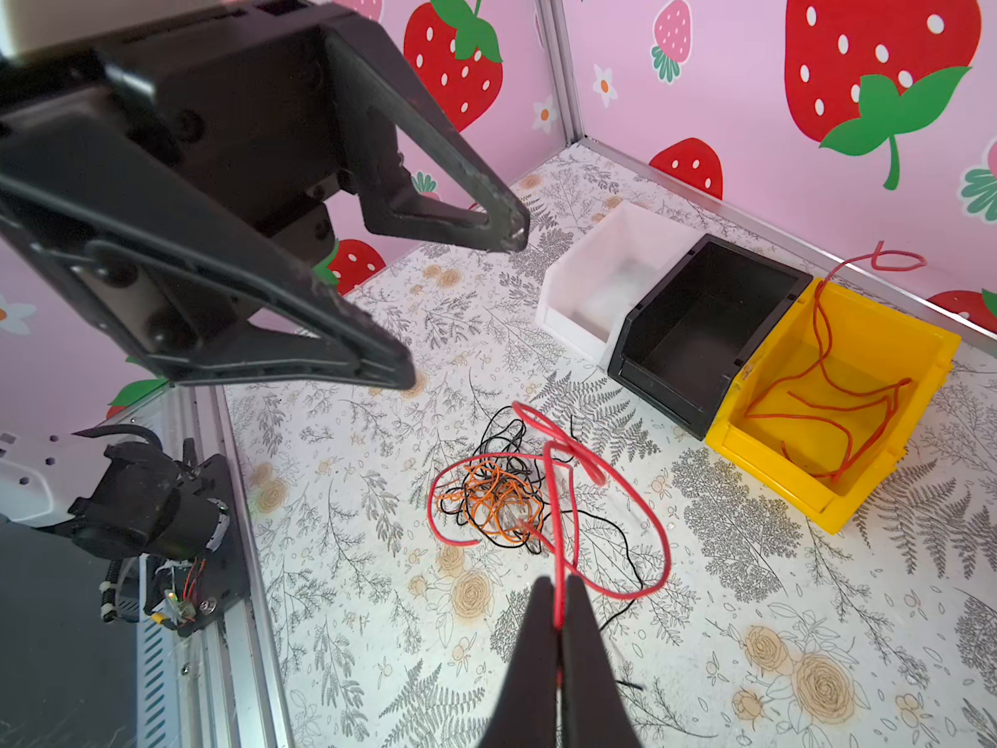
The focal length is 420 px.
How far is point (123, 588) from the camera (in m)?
0.456
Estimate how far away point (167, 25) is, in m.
0.108
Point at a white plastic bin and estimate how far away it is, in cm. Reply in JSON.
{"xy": [597, 282], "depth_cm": 56.5}
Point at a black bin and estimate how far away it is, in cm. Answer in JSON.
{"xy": [710, 313], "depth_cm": 50.5}
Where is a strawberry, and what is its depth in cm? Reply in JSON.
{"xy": [452, 48], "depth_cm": 64.5}
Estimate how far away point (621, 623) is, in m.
0.354
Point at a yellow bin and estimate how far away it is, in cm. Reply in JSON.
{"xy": [888, 346], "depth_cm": 38.4}
